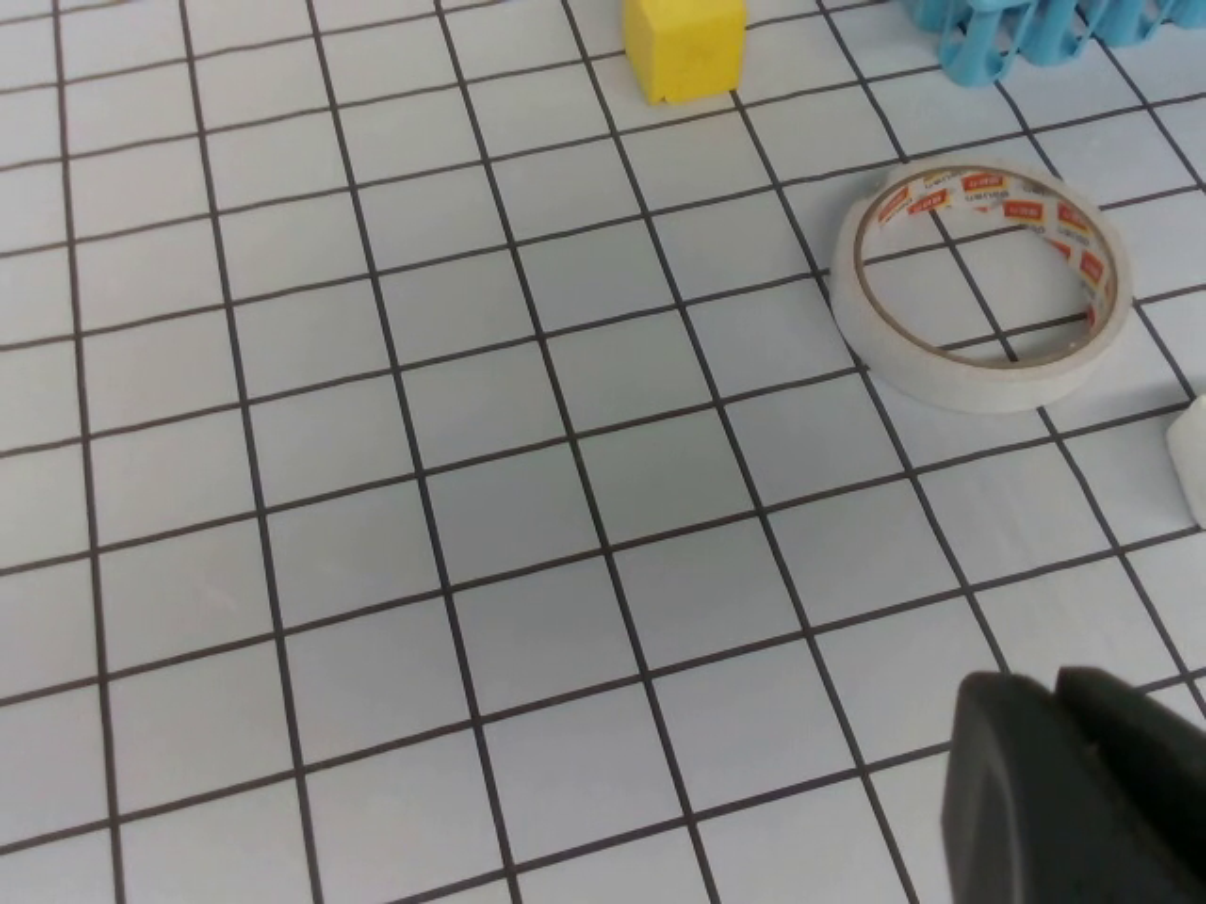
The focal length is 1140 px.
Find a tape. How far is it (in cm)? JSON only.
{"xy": [982, 281], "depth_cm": 41.2}
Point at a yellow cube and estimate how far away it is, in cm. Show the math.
Pixel: (683, 44)
Endpoints: (626, 52), (743, 52)
Apparent size = 743 - 626 = 117 px
True size ~ 4.7 cm
Depth = focal length * true size / apparent size = 1140 * 4.7 / 117 = 45.8 cm
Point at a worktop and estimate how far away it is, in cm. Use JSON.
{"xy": [377, 473], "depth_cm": 37.3}
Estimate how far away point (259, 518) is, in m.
0.36
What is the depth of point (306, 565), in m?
0.36
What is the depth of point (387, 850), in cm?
31.3
